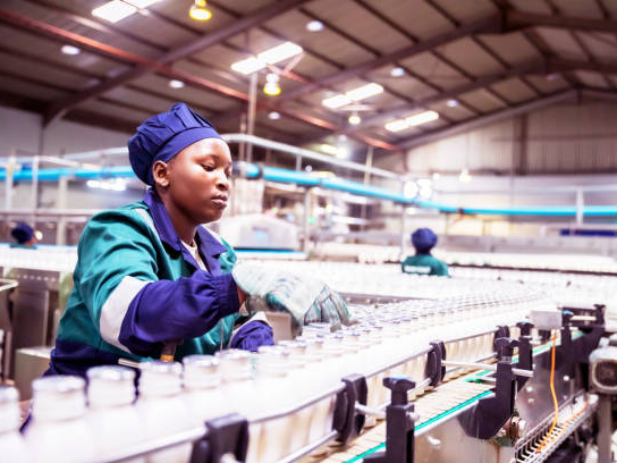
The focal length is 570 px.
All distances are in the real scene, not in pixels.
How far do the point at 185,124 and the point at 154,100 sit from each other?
11.6 meters

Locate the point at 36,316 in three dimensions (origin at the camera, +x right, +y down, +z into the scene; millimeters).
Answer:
(-1540, 479, 3268)

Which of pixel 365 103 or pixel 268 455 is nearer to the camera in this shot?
pixel 268 455

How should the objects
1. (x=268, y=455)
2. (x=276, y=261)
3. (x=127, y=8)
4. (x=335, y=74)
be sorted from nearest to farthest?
(x=268, y=455), (x=276, y=261), (x=127, y=8), (x=335, y=74)

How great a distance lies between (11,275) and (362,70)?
30.3 feet

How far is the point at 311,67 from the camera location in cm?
1127

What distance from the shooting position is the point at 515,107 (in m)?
15.0

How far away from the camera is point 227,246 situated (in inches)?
59.7

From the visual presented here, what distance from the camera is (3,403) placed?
1.69 ft

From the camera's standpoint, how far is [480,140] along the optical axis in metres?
15.7

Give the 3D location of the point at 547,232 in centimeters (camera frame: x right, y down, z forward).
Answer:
(447, 1, 1057)

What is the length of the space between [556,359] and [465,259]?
533 centimetres

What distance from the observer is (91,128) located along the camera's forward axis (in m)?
13.1

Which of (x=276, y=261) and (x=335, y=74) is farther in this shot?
(x=335, y=74)

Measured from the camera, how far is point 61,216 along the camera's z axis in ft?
20.2

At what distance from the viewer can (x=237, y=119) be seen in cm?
1324

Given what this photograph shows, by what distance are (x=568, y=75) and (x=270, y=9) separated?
8063 millimetres

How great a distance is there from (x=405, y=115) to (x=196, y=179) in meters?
13.4

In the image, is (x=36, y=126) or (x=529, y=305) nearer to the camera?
(x=529, y=305)

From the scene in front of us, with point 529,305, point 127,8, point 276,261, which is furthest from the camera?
point 127,8

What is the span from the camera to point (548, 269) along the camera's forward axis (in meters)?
4.95

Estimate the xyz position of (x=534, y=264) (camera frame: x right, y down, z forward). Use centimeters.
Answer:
(274, 41, 683)

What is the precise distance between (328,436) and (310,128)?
46.9 ft
